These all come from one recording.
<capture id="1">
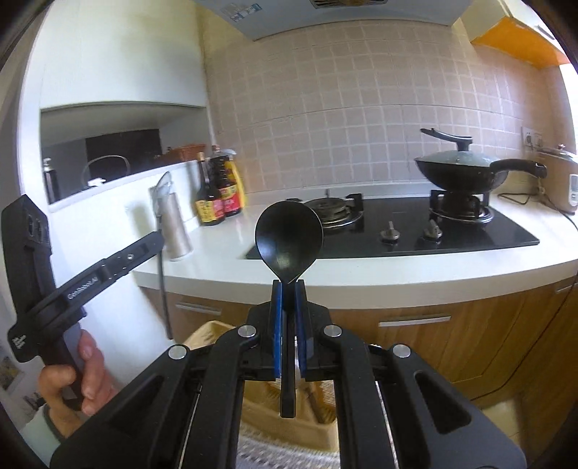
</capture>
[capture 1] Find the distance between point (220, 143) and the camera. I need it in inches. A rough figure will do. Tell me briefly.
About 37 inches.
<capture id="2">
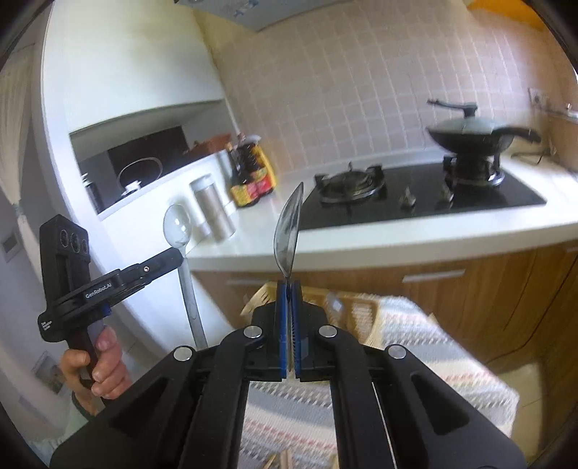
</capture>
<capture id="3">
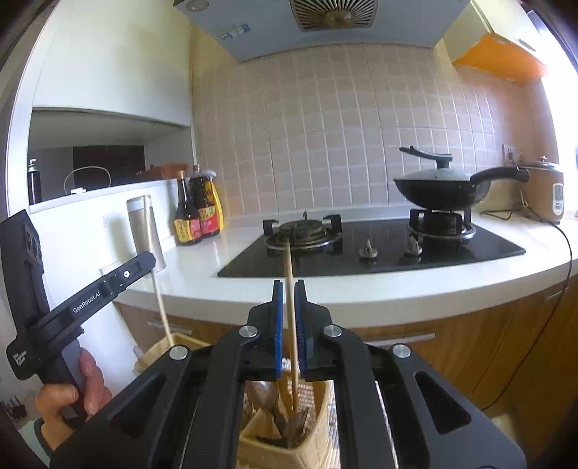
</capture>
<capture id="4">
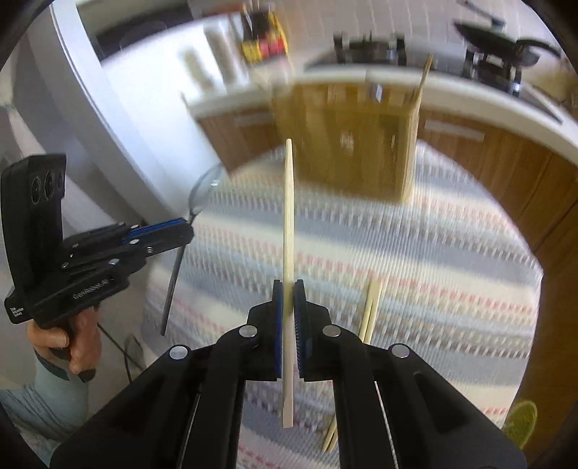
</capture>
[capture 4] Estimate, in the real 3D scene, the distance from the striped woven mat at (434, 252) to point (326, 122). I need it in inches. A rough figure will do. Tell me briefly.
About 8 inches, straight-line.
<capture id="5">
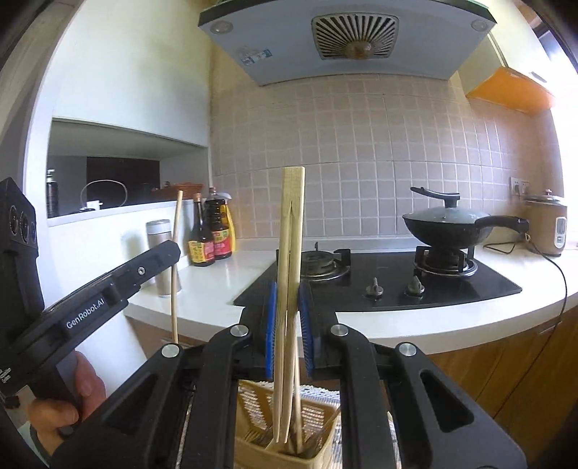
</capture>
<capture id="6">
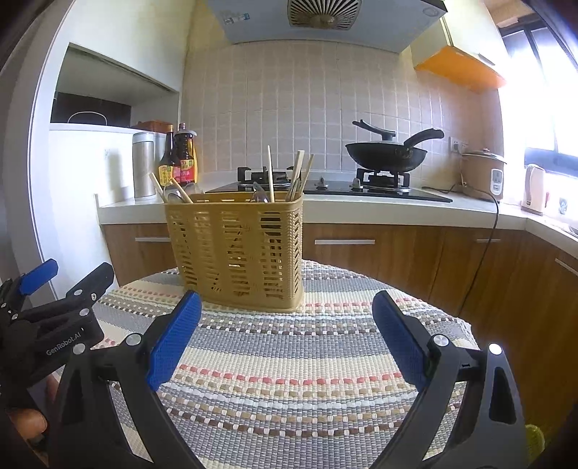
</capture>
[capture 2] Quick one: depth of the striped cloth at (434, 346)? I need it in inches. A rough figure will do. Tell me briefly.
Around 11 inches.
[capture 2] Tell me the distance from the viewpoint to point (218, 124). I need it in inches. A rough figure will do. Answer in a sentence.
Point (218, 124) sits about 38 inches away.
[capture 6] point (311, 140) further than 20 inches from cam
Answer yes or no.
Yes.
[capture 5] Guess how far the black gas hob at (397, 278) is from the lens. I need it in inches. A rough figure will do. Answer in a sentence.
That's 21 inches.
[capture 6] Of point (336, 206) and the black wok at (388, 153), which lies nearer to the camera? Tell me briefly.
Point (336, 206), I think.
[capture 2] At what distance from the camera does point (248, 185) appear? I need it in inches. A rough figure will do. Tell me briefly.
Somewhere near 33 inches.
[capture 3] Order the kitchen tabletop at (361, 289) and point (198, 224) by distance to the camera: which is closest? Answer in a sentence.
The kitchen tabletop at (361, 289) is nearer.
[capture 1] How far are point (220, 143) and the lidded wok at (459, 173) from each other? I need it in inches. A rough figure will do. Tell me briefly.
approx 37 inches
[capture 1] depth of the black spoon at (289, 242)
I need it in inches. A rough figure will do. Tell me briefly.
Close to 5 inches.
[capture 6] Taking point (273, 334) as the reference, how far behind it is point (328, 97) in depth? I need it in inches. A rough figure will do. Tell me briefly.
Roughly 26 inches farther from the camera.
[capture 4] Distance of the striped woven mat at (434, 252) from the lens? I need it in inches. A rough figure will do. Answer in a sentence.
I'd estimate 9 inches.
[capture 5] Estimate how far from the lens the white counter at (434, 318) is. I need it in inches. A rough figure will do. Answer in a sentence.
The camera is 13 inches from the white counter at (434, 318).
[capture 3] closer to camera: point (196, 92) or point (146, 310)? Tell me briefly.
Looks like point (146, 310).
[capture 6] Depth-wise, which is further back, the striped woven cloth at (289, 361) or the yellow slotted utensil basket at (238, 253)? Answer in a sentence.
That would be the yellow slotted utensil basket.
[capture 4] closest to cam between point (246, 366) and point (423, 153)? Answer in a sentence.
Point (246, 366) is the nearer one.
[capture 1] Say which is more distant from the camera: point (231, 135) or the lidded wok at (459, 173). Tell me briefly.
Point (231, 135), by depth.
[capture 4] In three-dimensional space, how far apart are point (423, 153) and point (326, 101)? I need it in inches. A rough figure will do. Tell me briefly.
Straight line: 9 inches.
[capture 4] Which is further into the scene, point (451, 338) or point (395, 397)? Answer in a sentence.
It would be point (451, 338).
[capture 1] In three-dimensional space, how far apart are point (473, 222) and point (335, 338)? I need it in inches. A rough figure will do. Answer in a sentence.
They're about 23 inches apart.
